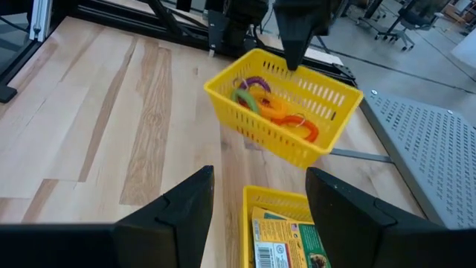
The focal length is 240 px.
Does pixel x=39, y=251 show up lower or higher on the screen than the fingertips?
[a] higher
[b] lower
b
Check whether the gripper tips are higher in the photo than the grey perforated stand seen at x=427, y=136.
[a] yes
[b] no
b
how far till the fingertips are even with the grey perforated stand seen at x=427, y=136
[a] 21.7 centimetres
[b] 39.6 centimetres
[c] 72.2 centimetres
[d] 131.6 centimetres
a
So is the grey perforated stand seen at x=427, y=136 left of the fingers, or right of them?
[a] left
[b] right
b
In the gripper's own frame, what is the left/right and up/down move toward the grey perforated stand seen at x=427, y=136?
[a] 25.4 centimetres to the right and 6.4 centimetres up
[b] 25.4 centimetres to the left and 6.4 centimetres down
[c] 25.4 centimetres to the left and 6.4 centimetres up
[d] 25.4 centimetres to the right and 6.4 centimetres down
d
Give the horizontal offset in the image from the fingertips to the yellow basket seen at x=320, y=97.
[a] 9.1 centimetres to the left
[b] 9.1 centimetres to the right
b
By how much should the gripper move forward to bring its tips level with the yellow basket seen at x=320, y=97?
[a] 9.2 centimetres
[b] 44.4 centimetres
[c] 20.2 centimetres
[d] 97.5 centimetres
c
